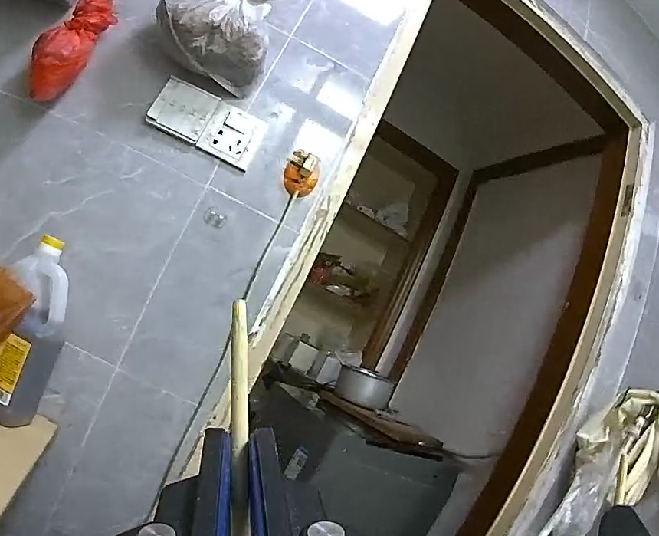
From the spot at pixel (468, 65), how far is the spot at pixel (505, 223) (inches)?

approximately 25 in

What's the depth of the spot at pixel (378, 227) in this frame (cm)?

approximately 220 cm

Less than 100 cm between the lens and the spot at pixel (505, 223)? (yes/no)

no

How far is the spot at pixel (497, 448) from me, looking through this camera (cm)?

approximately 126 cm

